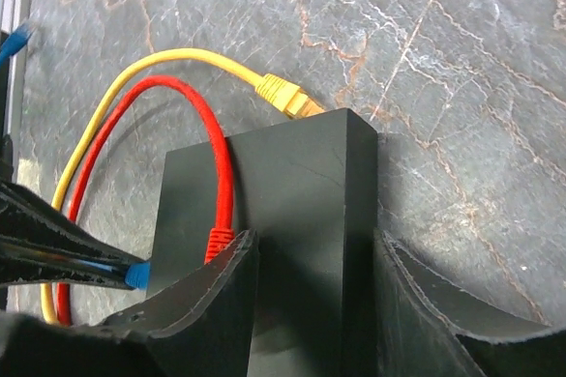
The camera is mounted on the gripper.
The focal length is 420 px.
Is the yellow plug at a distance of less than 37 millimeters from the tips of the gripper fingers?
Options: Yes | No
Answer: No
How big is the gap between the gripper tips and the black switch box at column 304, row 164?
Options: 58 millimeters | 27 millimeters | 12 millimeters
Answer: 27 millimeters
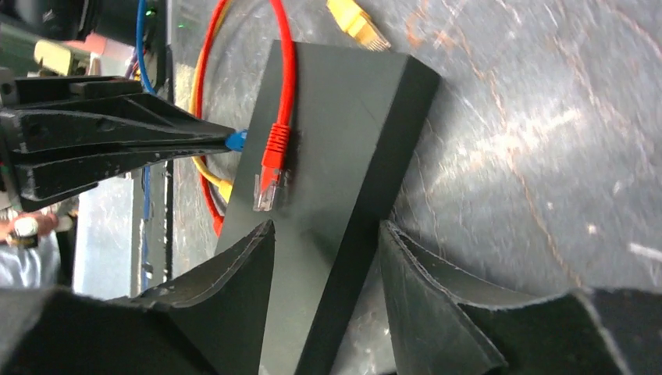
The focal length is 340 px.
Is the yellow plug at column 352, row 19 at a distance of less than 200 millimeters from the tips of the gripper fingers?
Options: No | Yes
Answer: Yes
